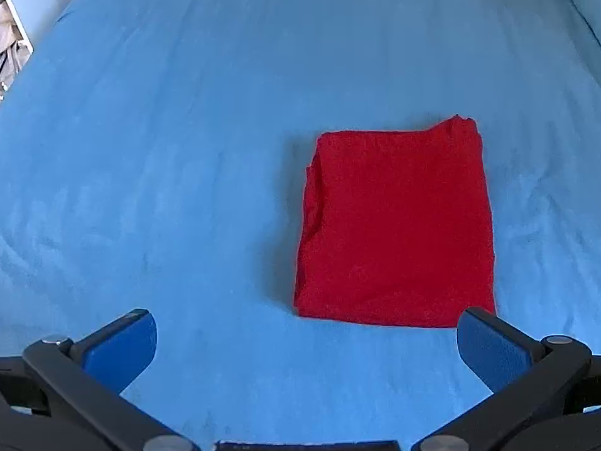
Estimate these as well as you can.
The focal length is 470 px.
So the gripper opens to 390 mm. Is the red garment at (397, 228) narrow enough for it? (yes/no)
Yes
For the red garment at (397, 228) to end up horizontally centred in the image, which way sideways does it need to move?
left
